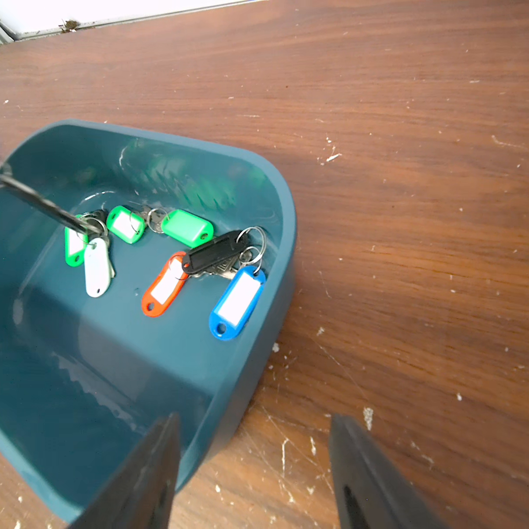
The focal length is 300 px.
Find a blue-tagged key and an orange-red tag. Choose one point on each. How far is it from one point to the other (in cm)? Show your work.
Blue-tagged key: at (232, 311), depth ~ 18.7 cm
Orange-red tag: at (162, 292), depth ~ 21.3 cm
Difference across the image ~ 5.2 cm
Depth difference = 21.3 - 18.7 = 2.6 cm
Straight-line distance = sqrt(difference across the image**2 + depth difference**2) = sqrt(5.2**2 + 2.6**2) = 5.8 cm
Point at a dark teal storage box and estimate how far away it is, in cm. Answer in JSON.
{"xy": [65, 371], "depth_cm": 21.4}
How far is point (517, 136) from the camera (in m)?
0.184
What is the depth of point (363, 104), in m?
0.233
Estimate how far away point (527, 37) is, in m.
0.212
